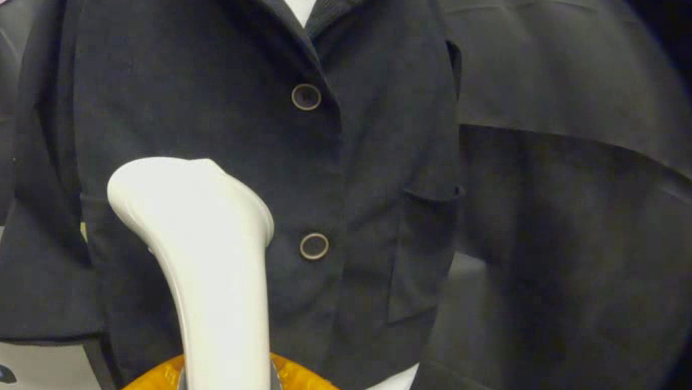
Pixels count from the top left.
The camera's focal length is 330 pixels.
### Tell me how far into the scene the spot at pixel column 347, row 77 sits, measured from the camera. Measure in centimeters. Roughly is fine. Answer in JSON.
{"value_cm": 26}

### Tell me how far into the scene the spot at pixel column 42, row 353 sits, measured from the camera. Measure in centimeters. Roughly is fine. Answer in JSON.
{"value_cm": 15}

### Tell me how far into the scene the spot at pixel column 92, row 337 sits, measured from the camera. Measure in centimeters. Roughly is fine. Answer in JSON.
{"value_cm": 17}

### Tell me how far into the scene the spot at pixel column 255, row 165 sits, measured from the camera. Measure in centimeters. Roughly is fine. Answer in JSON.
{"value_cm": 22}

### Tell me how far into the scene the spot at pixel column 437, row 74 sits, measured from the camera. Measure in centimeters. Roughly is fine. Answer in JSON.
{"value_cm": 32}

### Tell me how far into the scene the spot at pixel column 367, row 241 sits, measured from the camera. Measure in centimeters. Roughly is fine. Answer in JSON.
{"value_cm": 28}

